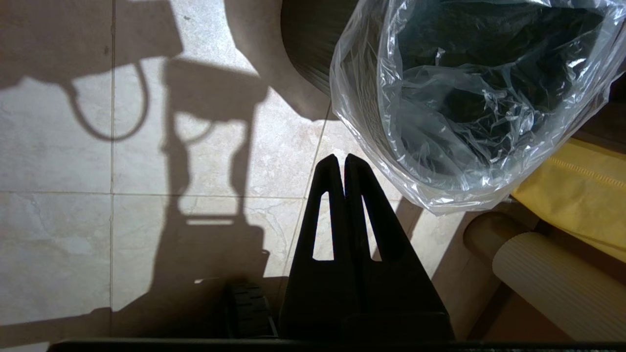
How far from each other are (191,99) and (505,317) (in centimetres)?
117.0

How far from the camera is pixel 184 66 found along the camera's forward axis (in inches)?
16.76

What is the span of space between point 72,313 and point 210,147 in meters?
0.360

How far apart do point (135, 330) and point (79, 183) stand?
314 millimetres

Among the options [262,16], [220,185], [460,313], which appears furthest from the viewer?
[460,313]

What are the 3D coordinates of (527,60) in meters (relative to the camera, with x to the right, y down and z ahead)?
(0.225, -0.119, 0.323)

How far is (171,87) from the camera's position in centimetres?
43.1

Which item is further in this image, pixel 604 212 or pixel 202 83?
pixel 604 212

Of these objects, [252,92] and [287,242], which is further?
[287,242]

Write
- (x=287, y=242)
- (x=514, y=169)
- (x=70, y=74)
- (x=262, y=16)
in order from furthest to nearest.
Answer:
(x=287, y=242) → (x=262, y=16) → (x=70, y=74) → (x=514, y=169)

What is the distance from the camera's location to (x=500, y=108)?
32.8 cm

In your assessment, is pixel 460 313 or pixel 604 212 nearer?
pixel 604 212

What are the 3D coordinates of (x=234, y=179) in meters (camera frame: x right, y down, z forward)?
(-0.125, 0.004, 0.528)

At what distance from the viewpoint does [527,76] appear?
0.324m

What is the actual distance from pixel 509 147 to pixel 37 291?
0.665m

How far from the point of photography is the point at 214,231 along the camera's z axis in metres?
0.558

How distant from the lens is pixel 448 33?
355 millimetres

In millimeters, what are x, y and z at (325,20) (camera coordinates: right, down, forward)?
(17, -173, 352)

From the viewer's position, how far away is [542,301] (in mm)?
687

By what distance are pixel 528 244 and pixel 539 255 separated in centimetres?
3.6

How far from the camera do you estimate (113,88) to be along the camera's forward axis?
405 mm

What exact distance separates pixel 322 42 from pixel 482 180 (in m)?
0.224

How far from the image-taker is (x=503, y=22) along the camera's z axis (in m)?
0.322
